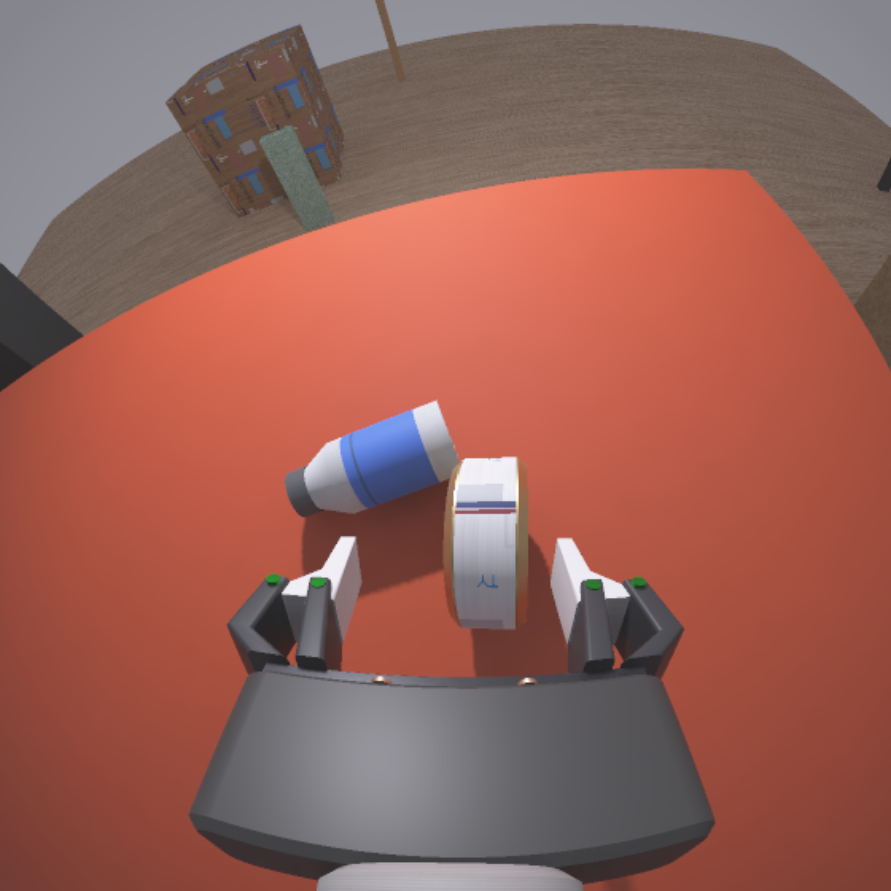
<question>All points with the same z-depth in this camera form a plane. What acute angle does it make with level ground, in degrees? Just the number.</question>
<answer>25</answer>
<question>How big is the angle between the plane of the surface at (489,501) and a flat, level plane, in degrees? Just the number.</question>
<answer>14</answer>
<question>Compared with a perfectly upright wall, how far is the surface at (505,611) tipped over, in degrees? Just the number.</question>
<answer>35</answer>
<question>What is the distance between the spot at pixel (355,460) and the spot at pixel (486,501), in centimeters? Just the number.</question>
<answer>9.1</answer>
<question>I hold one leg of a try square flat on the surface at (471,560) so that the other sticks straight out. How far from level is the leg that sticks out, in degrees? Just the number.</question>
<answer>70</answer>
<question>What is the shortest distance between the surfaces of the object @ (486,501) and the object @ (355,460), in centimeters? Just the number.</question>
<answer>0.8</answer>
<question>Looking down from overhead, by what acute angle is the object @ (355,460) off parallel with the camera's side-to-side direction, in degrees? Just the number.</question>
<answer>18</answer>
